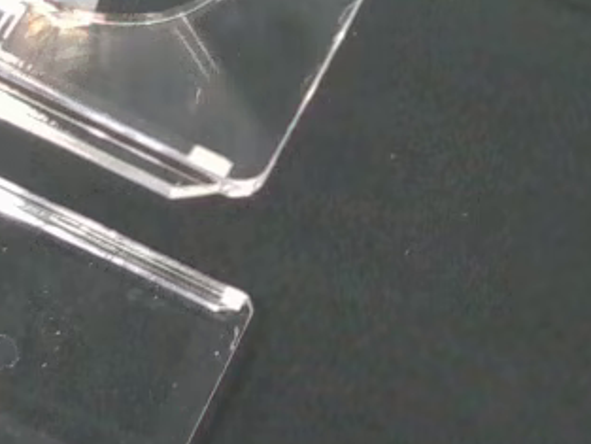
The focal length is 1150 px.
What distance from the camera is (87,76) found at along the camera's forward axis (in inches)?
6.95

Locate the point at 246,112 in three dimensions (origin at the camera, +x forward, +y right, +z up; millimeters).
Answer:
(178, -8, 17)

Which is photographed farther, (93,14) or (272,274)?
(272,274)

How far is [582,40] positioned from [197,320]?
8.02 inches

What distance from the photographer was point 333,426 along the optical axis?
356 mm

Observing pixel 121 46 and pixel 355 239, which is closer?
pixel 121 46

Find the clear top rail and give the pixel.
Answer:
[231,40]

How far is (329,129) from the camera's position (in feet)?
1.362

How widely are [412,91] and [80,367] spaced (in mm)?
167

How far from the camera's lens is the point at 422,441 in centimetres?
36.0

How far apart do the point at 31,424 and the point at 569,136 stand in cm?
22.6

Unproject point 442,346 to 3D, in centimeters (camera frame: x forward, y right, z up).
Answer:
(37.9, 4.9, -4.1)

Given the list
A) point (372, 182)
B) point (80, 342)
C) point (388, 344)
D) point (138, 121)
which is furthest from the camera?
point (372, 182)

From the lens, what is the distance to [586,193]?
425mm

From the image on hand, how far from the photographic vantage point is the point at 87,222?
37.3cm

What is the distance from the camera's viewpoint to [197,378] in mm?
354

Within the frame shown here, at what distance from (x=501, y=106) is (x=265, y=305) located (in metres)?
0.129

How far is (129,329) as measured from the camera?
1.171 ft
